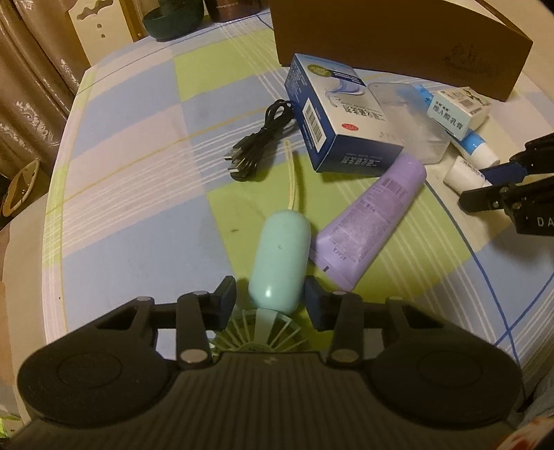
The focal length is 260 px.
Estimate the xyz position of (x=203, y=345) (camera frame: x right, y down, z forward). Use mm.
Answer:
(-19, 36, 67)

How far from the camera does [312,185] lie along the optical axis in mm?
205

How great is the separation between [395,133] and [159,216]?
0.682ft

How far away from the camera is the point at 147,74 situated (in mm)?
333

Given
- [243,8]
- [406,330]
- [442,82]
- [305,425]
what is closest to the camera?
[305,425]

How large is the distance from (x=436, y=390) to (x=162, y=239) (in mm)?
205

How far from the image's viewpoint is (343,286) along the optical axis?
16.5 cm

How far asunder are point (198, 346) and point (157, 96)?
33.4cm

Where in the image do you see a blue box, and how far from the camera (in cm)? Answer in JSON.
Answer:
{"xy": [339, 128], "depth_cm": 15.9}

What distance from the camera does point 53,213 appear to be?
23.3 centimetres

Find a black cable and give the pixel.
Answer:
(263, 138)

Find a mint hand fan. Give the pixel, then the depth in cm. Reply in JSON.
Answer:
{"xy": [280, 256], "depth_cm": 14.6}

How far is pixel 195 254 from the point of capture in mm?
191

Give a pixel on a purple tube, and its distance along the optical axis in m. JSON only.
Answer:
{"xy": [371, 222], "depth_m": 0.166}

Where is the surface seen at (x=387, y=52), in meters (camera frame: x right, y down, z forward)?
(0.140, -0.199, 0.237)

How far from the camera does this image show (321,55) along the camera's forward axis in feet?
0.87

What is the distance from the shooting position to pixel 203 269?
0.604 feet

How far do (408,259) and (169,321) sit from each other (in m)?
0.16

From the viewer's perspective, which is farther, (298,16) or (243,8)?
(243,8)

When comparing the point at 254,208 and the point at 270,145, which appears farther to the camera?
the point at 270,145

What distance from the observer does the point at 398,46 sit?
0.23 meters
